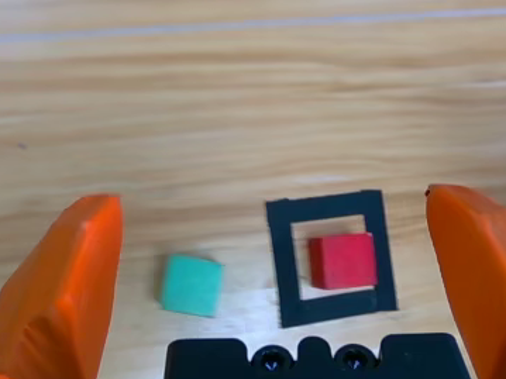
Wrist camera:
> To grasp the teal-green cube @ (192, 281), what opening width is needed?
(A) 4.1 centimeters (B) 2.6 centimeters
A
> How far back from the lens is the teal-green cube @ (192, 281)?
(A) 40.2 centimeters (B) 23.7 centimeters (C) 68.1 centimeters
A
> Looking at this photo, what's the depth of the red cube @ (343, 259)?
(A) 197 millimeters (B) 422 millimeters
B
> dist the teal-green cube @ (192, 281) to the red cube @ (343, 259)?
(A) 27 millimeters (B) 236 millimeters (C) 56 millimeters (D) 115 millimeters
D
